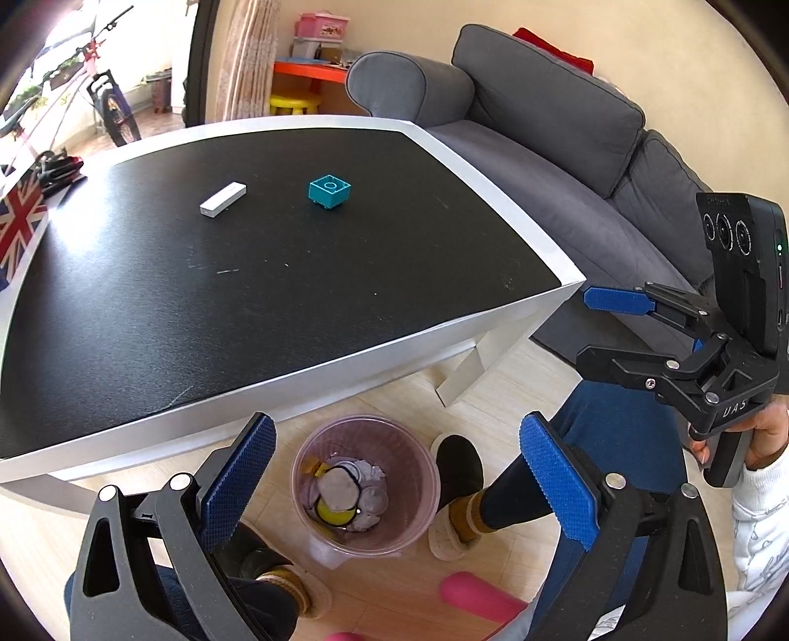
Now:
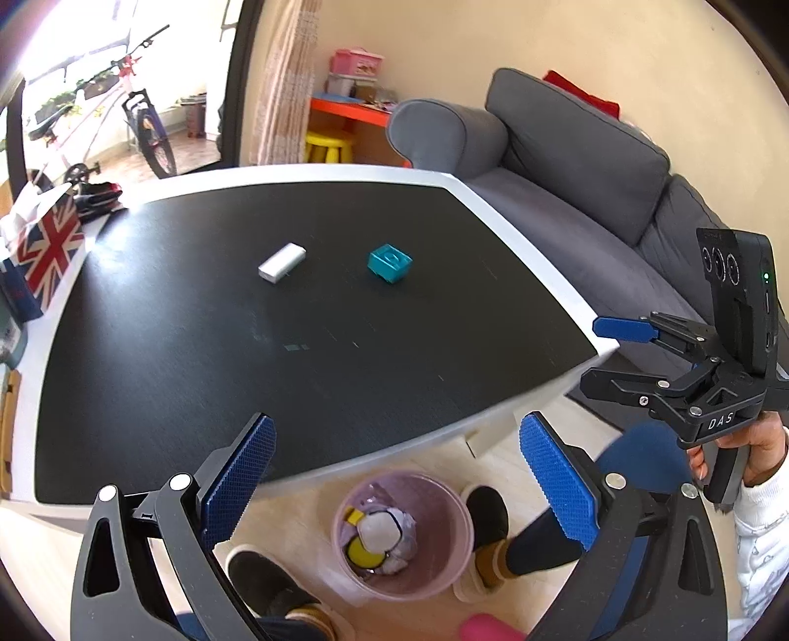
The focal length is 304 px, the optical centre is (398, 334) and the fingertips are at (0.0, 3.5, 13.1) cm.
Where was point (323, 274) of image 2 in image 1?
[262, 207]
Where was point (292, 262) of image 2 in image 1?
[232, 197]
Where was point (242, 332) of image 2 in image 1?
[179, 263]
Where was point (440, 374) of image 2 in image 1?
[375, 291]
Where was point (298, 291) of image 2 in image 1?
[236, 223]
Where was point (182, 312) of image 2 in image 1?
[128, 254]
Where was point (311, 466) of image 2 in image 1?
[240, 384]
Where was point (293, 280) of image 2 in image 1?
[232, 213]
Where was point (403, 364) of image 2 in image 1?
[335, 282]
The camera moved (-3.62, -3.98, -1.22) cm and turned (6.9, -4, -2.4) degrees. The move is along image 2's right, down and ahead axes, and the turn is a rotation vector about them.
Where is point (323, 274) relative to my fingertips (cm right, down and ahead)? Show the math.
Same point in image 1: (262, 207)
Lens distortion: too large to triangulate
Estimated depth: about 30.7 cm
Right of the camera: about -7.9 cm
Down from the camera: about -6.2 cm
Offset = (right, down, depth) - fingertips = (-7.9, -6.2, 30.7) - (0.0, 3.5, 13.1) = (-7.9, -9.7, 17.6) cm
Would closing now pinch that exact spot? no
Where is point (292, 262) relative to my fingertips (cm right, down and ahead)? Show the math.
Same point in image 1: (232, 197)
Lens distortion: too large to triangulate
Estimated depth: about 29.7 cm
Right of the camera: about -11.1 cm
Down from the camera: about -7.5 cm
Offset = (right, down, depth) - fingertips = (-11.1, -7.5, 29.7) - (0.0, 3.5, 13.1) = (-11.1, -11.0, 16.6) cm
Would closing now pinch that exact spot? no
